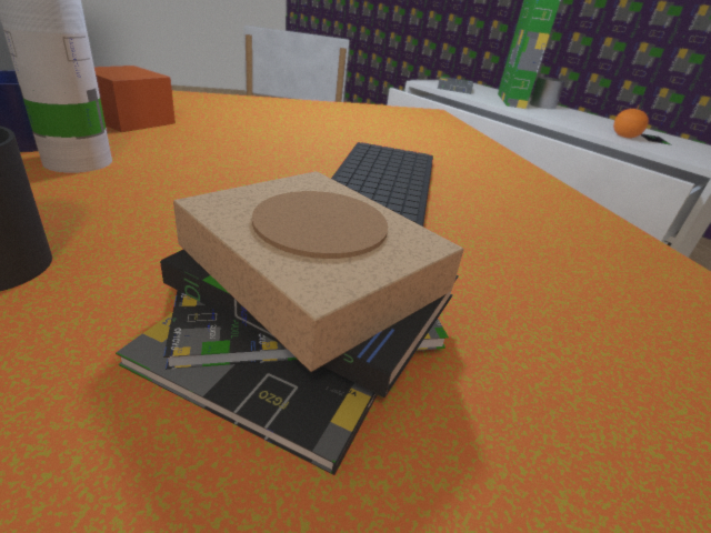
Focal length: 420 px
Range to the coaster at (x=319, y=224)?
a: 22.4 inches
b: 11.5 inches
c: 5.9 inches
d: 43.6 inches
b: 11.5 inches
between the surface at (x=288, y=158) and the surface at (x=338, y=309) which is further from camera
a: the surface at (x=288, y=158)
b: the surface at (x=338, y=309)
a: the surface at (x=288, y=158)
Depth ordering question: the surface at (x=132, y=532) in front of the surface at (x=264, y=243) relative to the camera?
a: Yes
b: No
a: Yes
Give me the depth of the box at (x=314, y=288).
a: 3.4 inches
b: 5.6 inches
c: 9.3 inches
c: 9.3 inches
